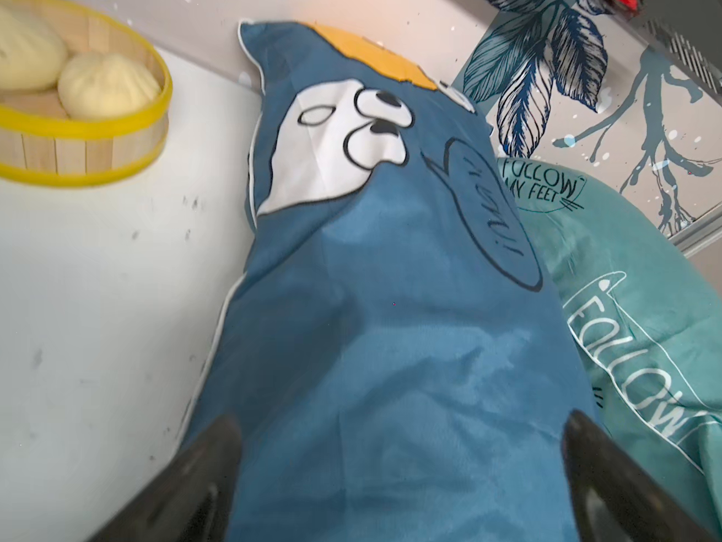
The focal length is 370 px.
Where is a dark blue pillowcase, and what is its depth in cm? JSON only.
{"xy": [398, 377], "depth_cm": 19.3}
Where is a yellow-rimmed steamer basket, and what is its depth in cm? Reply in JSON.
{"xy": [12, 133], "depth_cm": 26.7}
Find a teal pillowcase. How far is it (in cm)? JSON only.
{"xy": [703, 416], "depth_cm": 36.3}
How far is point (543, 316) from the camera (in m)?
0.27
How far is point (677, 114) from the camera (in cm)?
65.0
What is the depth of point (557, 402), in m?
0.23
